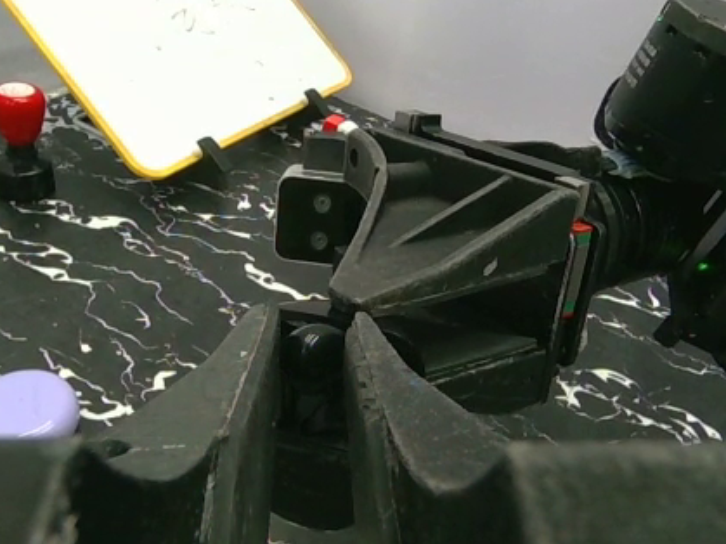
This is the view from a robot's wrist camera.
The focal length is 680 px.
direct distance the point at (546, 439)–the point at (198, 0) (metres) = 0.45
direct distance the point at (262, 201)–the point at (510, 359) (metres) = 0.34
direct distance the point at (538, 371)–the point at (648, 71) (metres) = 0.12
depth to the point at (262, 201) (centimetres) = 52
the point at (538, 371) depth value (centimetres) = 22
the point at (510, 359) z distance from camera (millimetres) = 204
